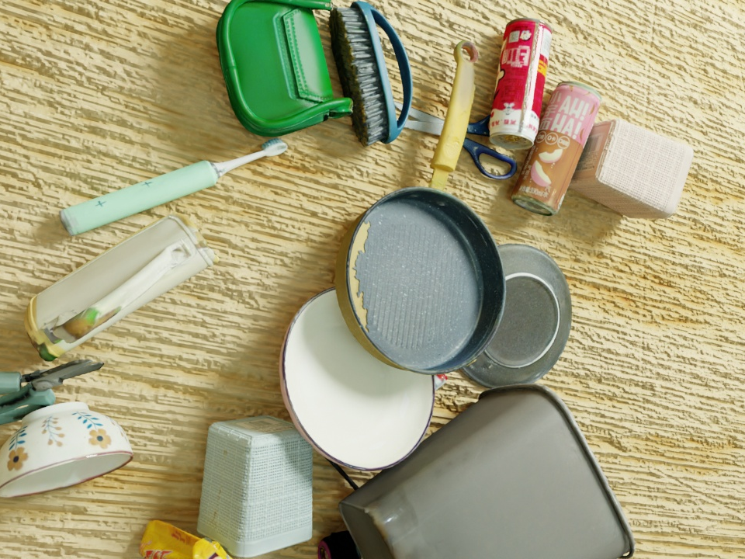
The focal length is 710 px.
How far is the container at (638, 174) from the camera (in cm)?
84.5
